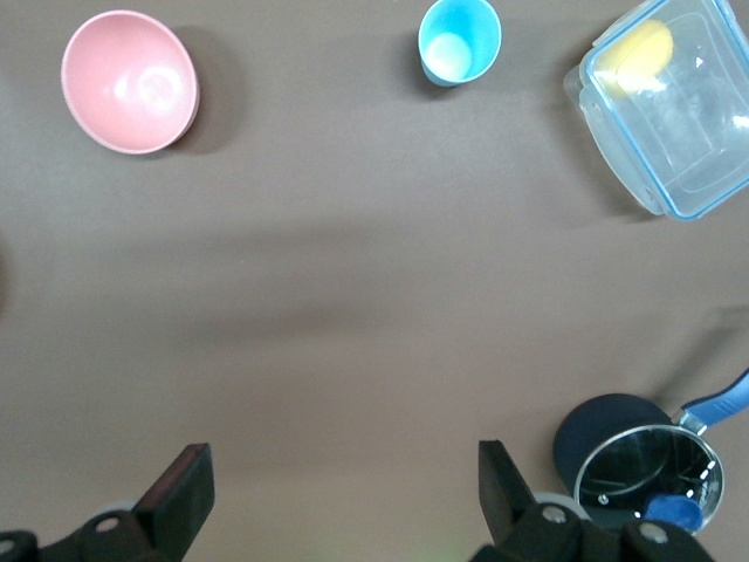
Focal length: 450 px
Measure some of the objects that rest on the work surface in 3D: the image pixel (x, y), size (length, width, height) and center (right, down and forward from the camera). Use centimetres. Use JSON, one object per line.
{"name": "pink bowl", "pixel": [129, 82], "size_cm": [13.3, 13.3, 4.3], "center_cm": [-25.9, -21.1, 49.2]}

